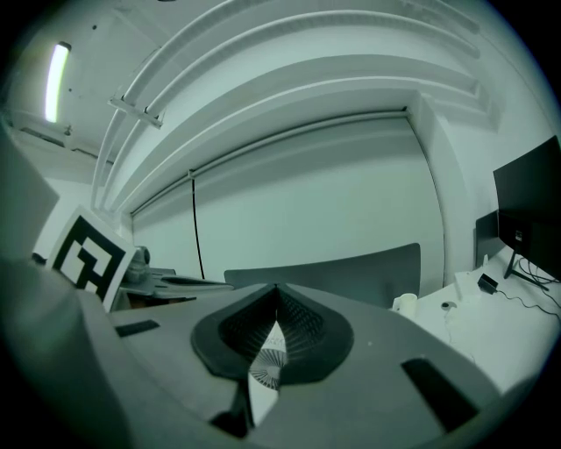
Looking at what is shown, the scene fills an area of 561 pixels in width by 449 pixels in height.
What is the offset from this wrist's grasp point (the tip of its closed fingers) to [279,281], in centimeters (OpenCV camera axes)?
(0.2, 17.2, 36.8)

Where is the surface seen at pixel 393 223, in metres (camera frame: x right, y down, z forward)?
(0.599, 0.008, 0.579)

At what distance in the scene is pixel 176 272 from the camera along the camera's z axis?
1046 mm

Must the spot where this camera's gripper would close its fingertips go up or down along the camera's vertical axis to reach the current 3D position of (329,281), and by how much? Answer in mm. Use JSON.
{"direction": "down", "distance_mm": 156}

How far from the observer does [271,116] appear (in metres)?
0.637

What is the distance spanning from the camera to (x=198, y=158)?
0.860 m

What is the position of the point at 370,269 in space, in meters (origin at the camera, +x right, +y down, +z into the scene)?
(0.310, 0.166, 0.390)

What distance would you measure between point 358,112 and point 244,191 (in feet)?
2.957

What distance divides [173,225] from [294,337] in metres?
1.429

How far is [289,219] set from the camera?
0.746 m

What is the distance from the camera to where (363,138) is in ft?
2.078

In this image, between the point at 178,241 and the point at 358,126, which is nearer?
the point at 358,126

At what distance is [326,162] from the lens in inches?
27.41

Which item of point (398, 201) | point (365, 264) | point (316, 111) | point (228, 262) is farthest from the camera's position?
point (228, 262)

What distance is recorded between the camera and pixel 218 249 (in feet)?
2.912

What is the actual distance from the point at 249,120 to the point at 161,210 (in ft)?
4.287

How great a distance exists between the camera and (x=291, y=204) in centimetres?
74.7

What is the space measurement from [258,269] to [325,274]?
0.840 feet

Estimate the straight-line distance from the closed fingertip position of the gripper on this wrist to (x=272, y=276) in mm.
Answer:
409

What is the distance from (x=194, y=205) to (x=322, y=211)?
993 mm

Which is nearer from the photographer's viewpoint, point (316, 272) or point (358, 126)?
point (316, 272)

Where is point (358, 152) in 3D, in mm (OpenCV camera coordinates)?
(445, -398, 643)

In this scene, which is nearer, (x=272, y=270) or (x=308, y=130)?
(x=272, y=270)

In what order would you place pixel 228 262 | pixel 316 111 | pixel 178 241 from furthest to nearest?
pixel 178 241
pixel 228 262
pixel 316 111

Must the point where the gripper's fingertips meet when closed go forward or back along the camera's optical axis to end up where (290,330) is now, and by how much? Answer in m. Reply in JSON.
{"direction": "back", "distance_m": 0.024}

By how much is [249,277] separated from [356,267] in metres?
0.406

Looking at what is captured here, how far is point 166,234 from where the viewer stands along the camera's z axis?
110.3 centimetres
